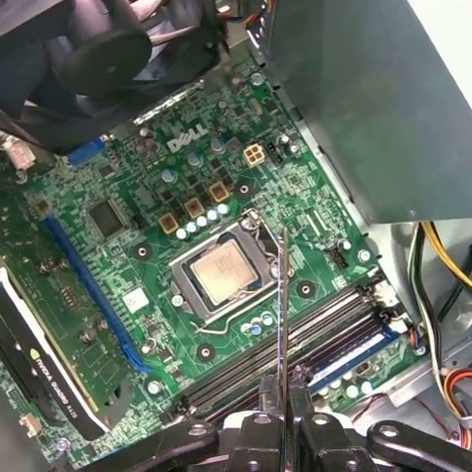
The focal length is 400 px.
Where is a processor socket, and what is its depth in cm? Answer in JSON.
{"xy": [222, 277], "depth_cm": 24.5}
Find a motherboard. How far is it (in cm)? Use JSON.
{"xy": [111, 283], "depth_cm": 24.7}
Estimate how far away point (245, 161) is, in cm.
24.7
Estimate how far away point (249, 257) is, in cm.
24.7
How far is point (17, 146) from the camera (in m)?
0.217
